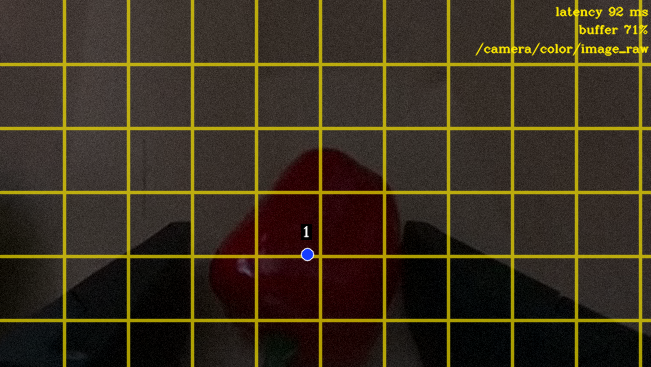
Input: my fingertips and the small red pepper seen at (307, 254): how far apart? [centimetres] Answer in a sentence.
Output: The separation between the fingertips and the small red pepper seen at (307, 254) measures 1.9 cm.
